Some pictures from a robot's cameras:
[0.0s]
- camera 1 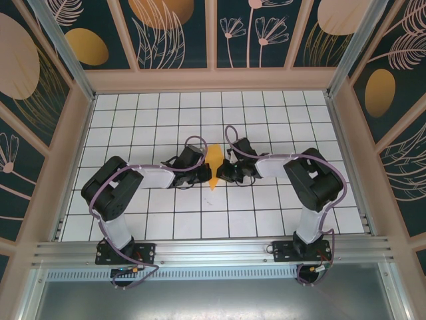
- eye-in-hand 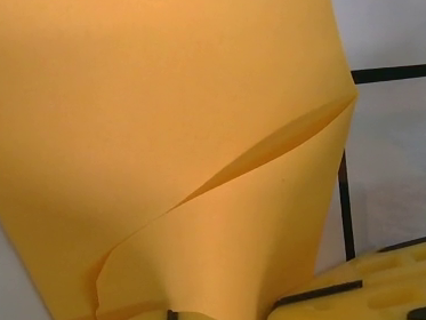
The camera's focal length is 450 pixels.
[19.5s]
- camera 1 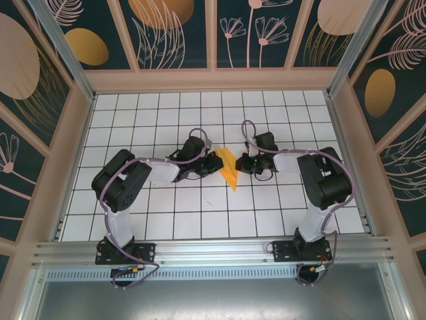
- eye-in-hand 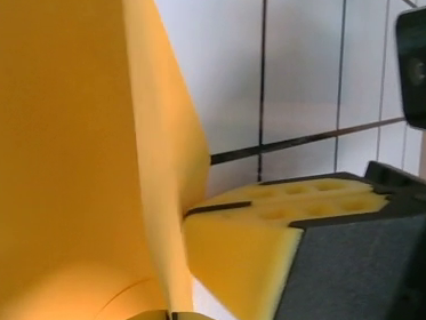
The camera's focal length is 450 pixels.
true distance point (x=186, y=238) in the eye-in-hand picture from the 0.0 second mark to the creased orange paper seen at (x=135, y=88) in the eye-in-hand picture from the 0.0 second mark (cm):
3.4
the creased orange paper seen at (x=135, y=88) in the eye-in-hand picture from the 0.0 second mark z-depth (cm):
9.1
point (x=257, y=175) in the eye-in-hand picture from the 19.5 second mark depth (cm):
19.8
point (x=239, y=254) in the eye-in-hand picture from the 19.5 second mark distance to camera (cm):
13.1
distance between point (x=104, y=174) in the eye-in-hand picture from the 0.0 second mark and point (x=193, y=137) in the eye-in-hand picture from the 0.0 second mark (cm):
2.2
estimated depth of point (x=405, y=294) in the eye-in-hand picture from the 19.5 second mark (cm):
13.6
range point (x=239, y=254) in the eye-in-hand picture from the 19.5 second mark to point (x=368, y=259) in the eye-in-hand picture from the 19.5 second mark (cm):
3.5
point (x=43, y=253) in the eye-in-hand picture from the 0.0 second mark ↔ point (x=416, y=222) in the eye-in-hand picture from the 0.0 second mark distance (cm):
12.1
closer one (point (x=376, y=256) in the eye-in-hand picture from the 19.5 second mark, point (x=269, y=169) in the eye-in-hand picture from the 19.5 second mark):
point (x=376, y=256) in the eye-in-hand picture from the 19.5 second mark
